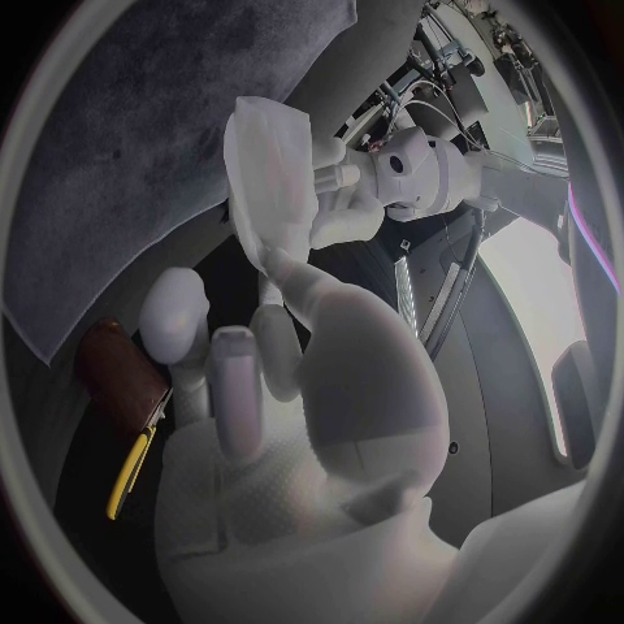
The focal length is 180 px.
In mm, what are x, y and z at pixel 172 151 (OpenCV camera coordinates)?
(-117, -110, 99)

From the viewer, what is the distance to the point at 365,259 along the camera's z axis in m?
1.856

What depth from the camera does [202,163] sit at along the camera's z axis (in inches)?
5.68

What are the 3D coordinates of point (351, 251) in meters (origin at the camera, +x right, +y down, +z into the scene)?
(0.450, -0.484, 1.702)

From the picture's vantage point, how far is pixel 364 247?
1942 millimetres

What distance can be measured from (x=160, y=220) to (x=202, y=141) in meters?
0.083

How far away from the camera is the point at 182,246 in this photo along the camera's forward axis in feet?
0.765

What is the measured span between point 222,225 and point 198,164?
0.197m

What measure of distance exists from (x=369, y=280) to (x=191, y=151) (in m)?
1.808

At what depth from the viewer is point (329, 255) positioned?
56.61 inches

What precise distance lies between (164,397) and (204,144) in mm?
232

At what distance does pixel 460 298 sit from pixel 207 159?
82.2 centimetres

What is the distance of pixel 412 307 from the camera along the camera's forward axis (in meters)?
1.916

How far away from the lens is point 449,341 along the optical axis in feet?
4.350

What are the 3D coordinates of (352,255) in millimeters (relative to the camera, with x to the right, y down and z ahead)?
(459, -448, 1690)

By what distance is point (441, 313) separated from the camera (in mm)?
603

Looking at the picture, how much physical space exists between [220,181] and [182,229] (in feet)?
0.253

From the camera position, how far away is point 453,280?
0.582m
